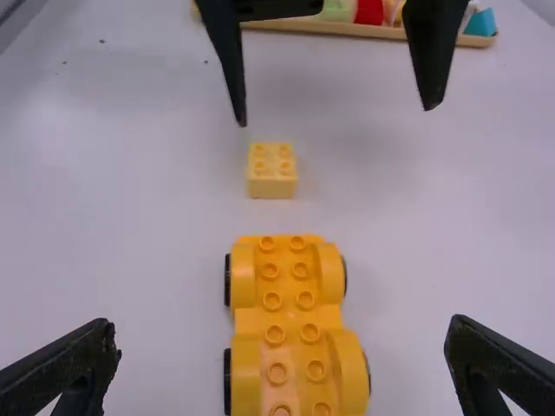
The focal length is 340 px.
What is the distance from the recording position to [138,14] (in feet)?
1.236

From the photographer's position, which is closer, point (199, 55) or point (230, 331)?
point (230, 331)

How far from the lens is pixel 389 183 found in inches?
9.86

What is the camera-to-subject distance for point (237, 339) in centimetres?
14.4

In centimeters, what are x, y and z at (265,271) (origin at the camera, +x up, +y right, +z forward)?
(-3.0, -0.6, 17.2)

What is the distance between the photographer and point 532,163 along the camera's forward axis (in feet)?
0.934

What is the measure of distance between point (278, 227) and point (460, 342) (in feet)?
0.456

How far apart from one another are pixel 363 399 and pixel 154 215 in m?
0.153

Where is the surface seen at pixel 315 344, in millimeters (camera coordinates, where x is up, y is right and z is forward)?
(-59, 16, 151)

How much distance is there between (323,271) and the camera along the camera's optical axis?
6.46 inches

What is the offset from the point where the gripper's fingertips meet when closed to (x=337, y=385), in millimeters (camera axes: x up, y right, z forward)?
(-36, 23, 43)

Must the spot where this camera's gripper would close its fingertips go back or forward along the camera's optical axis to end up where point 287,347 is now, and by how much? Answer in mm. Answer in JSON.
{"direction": "forward", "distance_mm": 54}

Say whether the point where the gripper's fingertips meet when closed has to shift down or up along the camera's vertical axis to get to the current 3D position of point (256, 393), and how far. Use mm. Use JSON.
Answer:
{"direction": "down", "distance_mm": 35}

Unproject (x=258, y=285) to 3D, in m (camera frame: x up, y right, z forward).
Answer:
(-0.036, -0.010, 0.167)

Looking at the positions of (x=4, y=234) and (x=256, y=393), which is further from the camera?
(x=4, y=234)

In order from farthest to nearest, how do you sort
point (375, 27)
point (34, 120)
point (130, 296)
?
1. point (375, 27)
2. point (34, 120)
3. point (130, 296)

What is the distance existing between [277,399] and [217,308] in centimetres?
6.0

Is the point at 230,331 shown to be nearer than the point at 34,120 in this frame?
Yes

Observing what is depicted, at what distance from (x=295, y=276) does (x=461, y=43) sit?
0.396 meters

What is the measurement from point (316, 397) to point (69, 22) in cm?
41.5

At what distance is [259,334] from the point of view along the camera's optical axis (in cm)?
15.3

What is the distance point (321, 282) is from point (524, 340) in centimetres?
12.2

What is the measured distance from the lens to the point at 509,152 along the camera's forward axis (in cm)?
29.0

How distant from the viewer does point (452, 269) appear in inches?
8.22

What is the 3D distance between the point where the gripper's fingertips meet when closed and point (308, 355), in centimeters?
6.1

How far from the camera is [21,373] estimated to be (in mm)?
65

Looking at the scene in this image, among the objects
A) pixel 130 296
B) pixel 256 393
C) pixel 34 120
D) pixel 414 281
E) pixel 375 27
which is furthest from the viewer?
pixel 375 27
